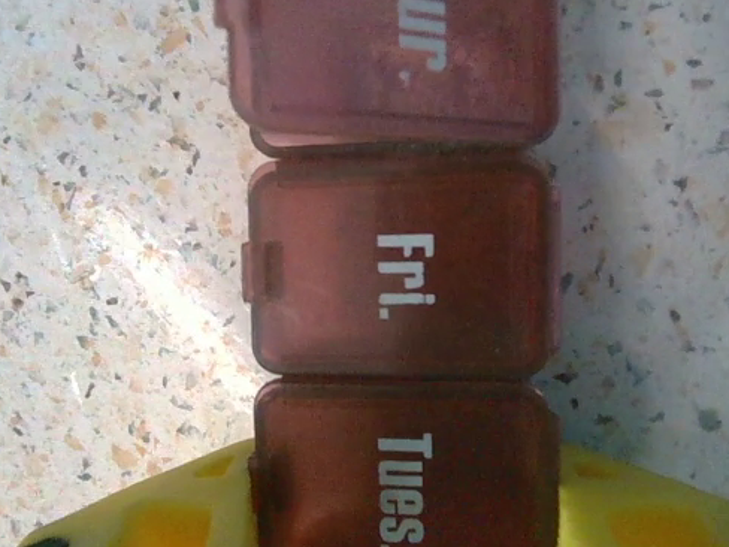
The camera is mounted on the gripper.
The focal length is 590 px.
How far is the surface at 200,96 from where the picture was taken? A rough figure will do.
approximately 10cm
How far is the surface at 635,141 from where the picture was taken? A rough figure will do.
approximately 9cm
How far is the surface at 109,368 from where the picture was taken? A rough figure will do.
approximately 11cm
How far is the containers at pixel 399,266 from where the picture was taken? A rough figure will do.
approximately 7cm
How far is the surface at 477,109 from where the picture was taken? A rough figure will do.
approximately 7cm
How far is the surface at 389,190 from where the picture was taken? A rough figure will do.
approximately 7cm
